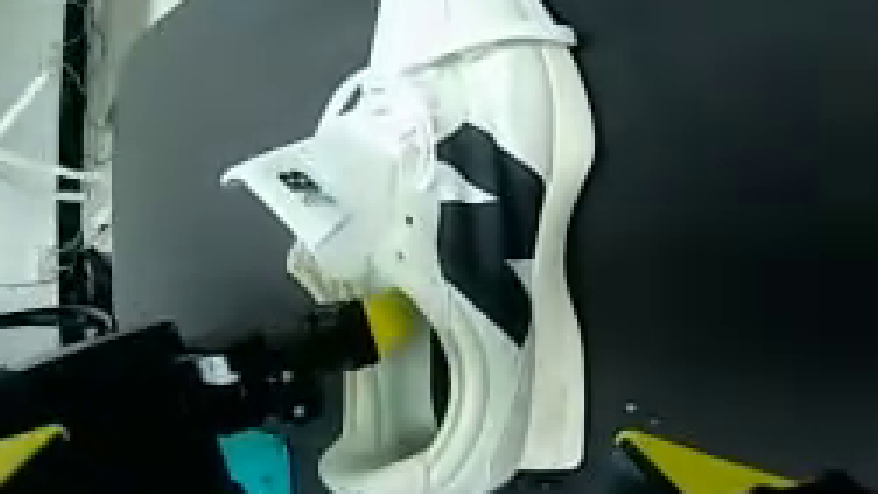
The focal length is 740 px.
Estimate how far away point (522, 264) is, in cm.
32.8
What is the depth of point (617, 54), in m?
0.33
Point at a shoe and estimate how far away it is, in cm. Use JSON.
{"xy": [435, 183], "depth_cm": 32.8}
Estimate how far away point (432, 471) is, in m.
0.31
